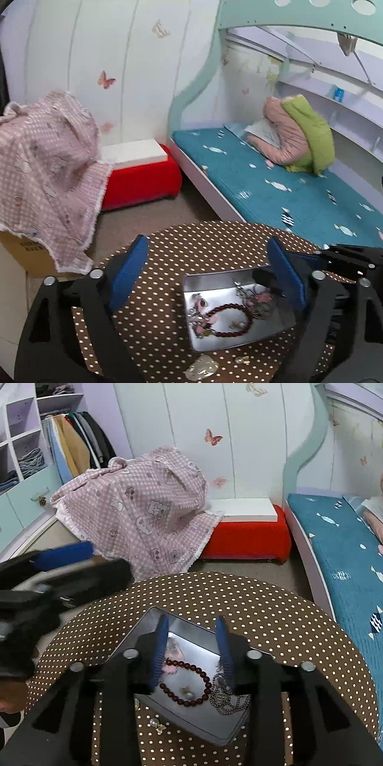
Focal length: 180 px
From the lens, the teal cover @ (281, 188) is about 978 millimetres away.
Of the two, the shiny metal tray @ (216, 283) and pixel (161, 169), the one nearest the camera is the shiny metal tray @ (216, 283).
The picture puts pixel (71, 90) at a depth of 867 millimetres.
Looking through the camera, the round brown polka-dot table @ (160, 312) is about 206 millimetres away.
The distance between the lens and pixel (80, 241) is 688 millimetres.
